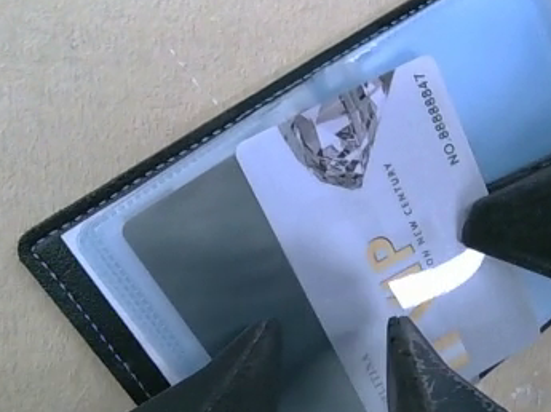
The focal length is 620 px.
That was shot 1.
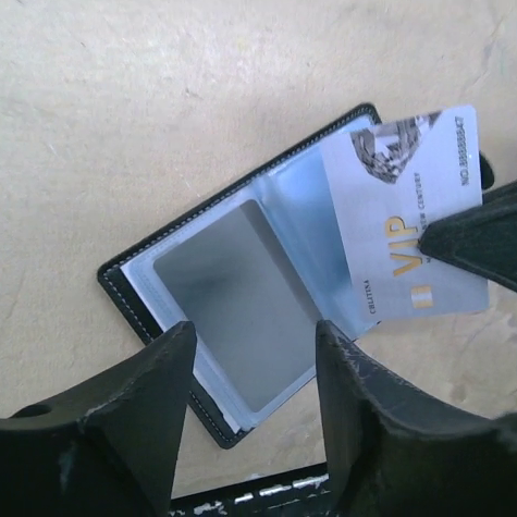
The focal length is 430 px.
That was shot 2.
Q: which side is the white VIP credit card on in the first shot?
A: right
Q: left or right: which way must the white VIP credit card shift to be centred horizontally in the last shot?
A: left
